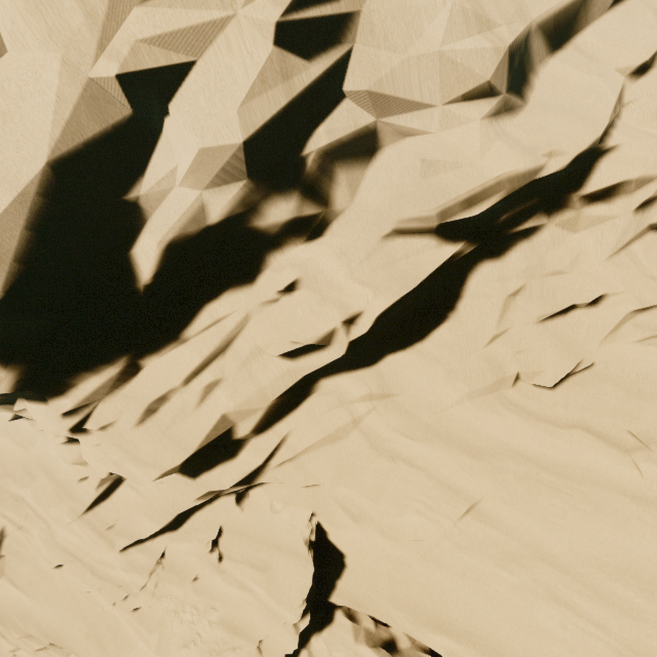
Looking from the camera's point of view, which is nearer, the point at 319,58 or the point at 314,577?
the point at 319,58

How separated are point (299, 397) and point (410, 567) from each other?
17.2ft

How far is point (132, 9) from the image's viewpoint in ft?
13.1

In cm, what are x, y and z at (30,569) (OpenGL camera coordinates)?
(-1173, -947, -1292)

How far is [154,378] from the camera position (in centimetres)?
709

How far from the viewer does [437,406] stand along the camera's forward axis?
343 inches

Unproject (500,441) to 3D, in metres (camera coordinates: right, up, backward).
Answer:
(4.49, -2.96, -8.59)

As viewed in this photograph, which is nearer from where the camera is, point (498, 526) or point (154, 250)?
point (154, 250)

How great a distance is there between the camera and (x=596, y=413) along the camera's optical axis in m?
8.25

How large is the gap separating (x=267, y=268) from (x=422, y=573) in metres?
8.47

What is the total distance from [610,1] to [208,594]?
56.5 ft

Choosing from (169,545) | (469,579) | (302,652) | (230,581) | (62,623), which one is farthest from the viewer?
(62,623)

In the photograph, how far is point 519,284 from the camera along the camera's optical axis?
24.8 ft

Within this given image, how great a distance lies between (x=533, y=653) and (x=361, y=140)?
11013 millimetres

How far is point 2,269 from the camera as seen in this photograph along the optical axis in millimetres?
4730

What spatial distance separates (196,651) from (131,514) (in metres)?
4.32

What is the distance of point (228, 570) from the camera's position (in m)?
10.2

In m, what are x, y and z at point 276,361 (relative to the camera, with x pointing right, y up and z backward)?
(-1.20, -0.78, -7.63)

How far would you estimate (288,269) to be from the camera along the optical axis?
6.61 m

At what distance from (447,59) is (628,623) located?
11375 mm

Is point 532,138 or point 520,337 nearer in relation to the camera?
point 532,138

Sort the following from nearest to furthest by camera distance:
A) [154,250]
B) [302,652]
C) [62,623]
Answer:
[154,250]
[302,652]
[62,623]

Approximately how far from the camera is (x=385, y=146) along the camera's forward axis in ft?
18.4
